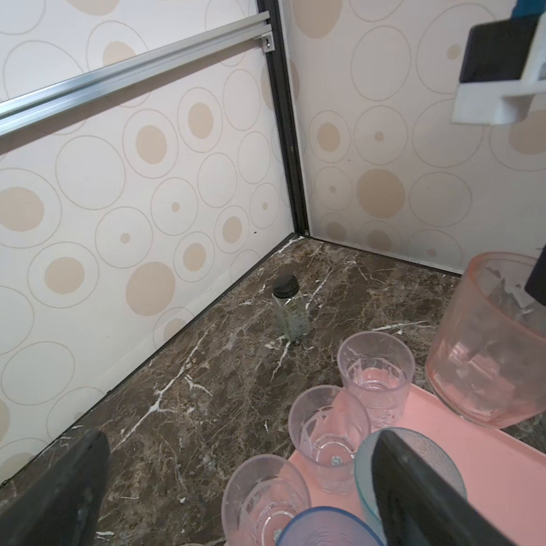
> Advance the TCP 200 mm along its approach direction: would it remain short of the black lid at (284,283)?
yep
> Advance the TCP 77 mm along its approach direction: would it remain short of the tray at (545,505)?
yep
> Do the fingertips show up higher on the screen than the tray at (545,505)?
Yep.
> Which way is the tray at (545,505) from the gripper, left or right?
Right, I think.
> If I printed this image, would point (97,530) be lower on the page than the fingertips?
Yep.
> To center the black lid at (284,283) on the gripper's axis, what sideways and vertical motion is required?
You'd move 7.6 cm to the right and 14.4 cm down.
